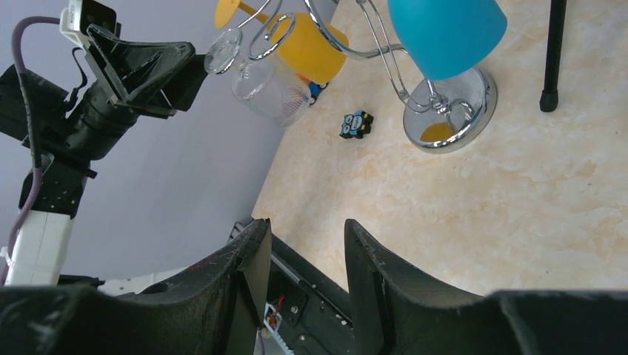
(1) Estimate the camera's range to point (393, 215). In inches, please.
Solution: 20.6 in
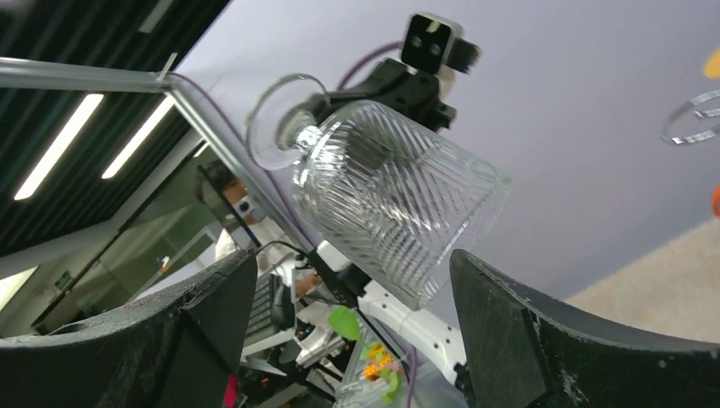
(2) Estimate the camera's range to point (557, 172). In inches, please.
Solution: 28.9 in
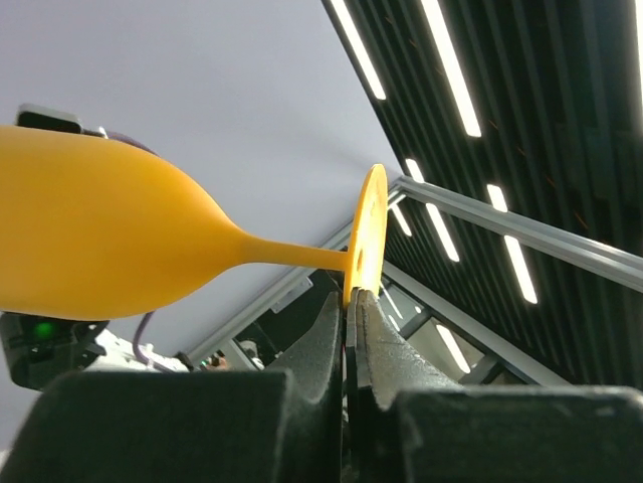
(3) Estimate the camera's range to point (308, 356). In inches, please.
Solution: 3.5 in
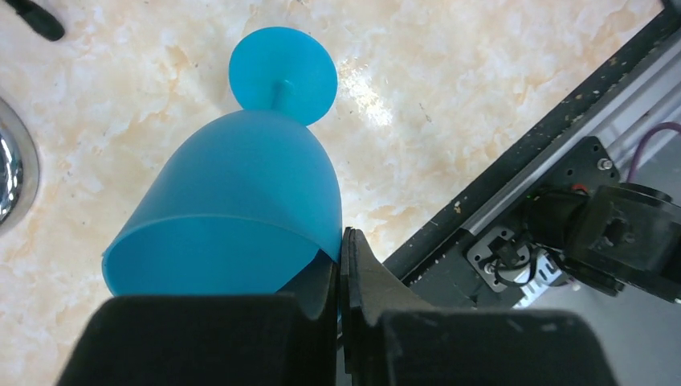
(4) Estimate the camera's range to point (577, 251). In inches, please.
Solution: 11.0 in
